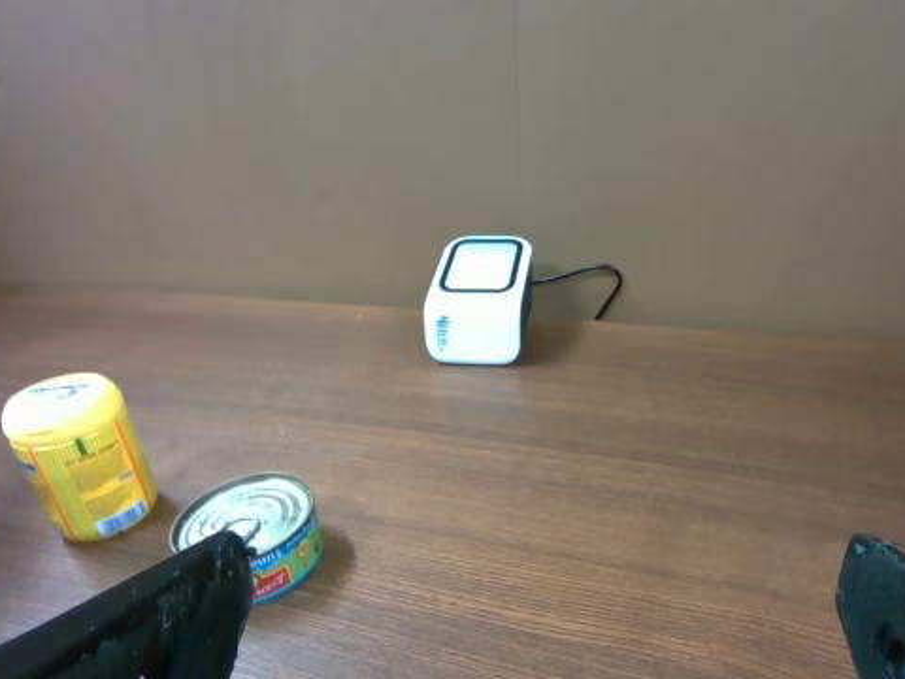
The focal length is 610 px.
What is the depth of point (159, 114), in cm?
69.2
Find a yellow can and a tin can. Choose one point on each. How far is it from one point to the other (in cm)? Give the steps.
Yellow can: pixel (66, 423), depth ≈ 33.6 cm
Tin can: pixel (259, 508), depth ≈ 34.0 cm
Difference in the image plane ≈ 11.6 cm
Depth difference = 34.0 − 33.6 = 0.4 cm
Distance = √(difference in the image plane² + depth difference²) = √(11.6² + 0.4²) = 11.6 cm
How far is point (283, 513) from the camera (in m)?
0.334
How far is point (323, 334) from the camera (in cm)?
64.1
